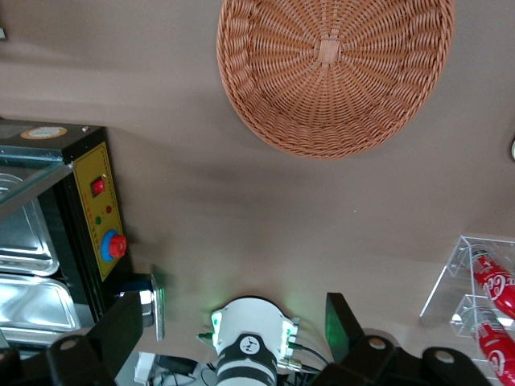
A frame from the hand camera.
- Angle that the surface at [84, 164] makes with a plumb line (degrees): 1
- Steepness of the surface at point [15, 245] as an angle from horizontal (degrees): 2
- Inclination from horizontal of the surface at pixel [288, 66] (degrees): 3
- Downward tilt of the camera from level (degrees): 61
